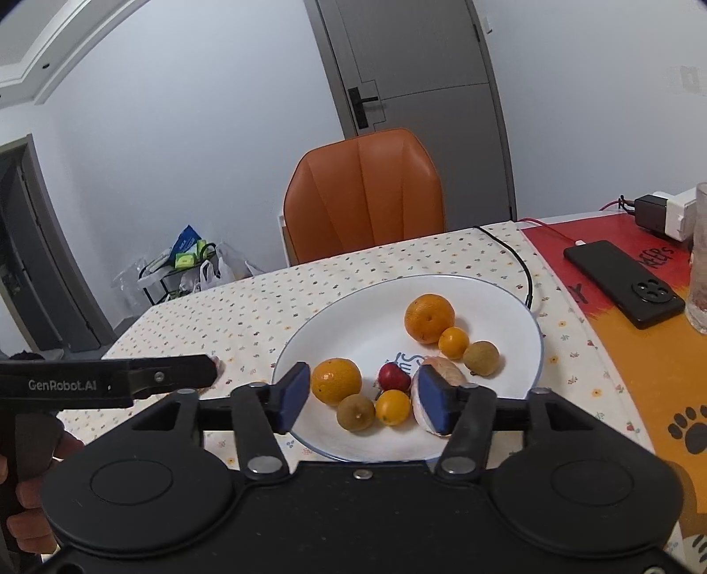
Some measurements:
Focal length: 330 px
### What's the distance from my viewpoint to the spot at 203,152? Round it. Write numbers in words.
One hundred seventy-four centimetres

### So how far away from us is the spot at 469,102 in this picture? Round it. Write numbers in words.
One hundred fifty-two centimetres

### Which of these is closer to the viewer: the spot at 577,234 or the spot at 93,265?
The spot at 577,234

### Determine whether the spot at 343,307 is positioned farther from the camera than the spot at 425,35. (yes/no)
No

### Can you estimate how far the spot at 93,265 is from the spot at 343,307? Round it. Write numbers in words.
Two hundred ninety-eight centimetres

